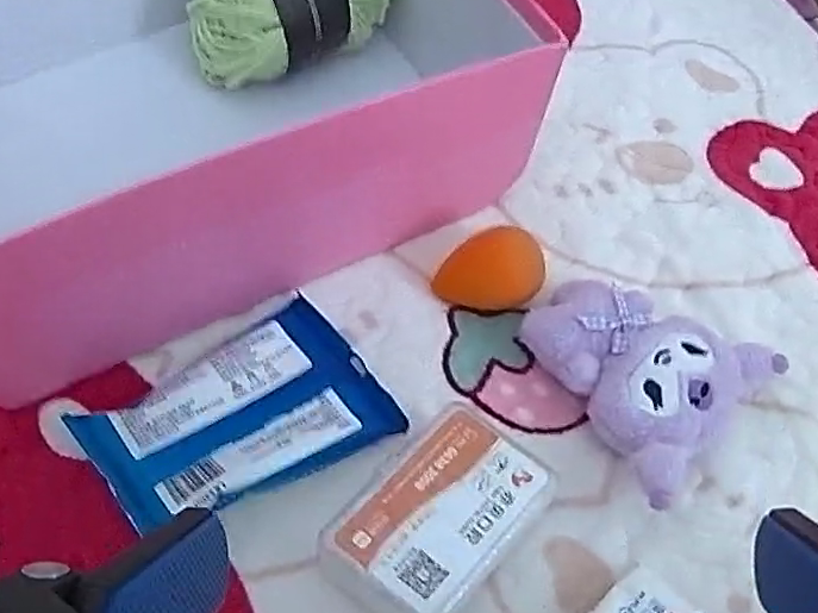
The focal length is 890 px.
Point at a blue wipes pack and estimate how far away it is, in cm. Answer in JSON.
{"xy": [285, 396], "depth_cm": 37.1}
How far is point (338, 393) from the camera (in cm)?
38.0
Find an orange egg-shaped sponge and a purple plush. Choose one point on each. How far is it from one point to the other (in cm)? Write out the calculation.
Orange egg-shaped sponge: at (489, 273), depth ≈ 41.0 cm
Purple plush: at (662, 386), depth ≈ 38.0 cm
Gap across the image ≈ 9.0 cm
Depth gap = 41.0 - 38.0 = 3.0 cm
Straight-line distance = sqrt(gap across the image^2 + depth gap^2) = sqrt(9.0^2 + 3.0^2) = 9.5 cm
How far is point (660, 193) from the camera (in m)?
0.490
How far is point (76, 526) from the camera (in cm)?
33.2
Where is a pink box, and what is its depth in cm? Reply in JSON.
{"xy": [225, 187], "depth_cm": 32.4}
